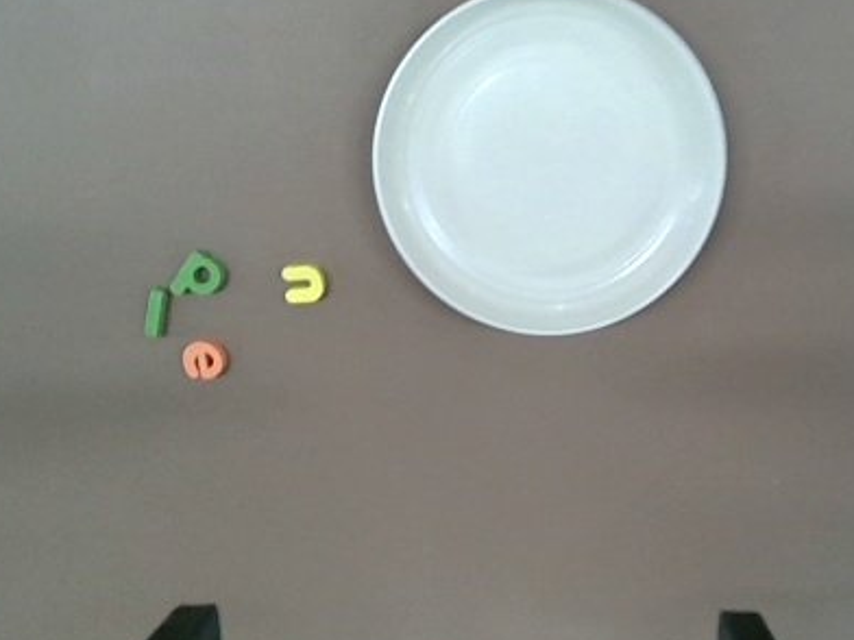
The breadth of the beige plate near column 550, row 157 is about 199 mm.
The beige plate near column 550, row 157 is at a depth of 495 mm.
